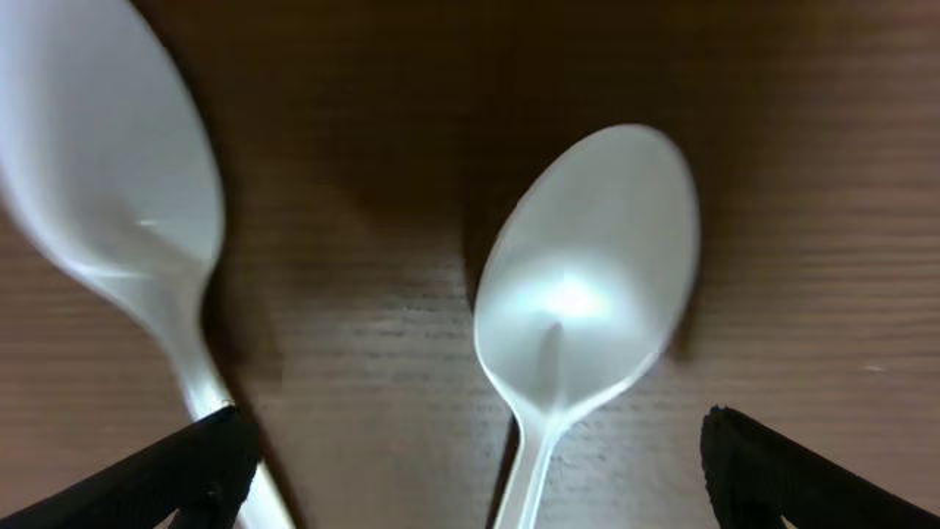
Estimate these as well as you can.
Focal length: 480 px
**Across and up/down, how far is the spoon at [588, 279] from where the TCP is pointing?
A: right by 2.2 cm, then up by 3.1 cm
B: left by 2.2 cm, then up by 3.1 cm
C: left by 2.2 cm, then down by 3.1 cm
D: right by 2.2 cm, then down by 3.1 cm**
A

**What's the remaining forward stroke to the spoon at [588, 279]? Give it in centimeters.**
0.8 cm

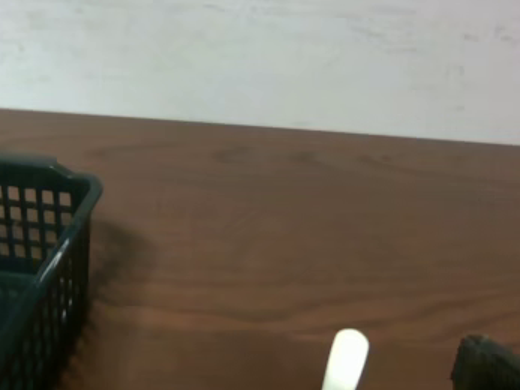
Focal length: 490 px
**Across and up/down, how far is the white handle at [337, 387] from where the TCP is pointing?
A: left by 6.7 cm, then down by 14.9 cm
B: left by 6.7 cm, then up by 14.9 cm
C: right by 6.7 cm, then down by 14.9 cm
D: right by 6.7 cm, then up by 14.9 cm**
C

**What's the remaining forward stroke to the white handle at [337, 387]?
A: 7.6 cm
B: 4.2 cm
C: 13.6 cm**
C

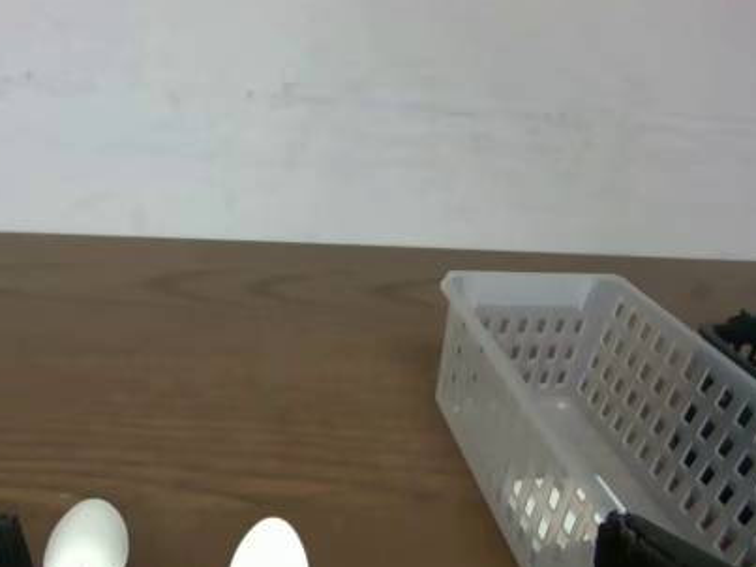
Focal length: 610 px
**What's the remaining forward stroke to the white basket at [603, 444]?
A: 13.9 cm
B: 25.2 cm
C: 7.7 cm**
B

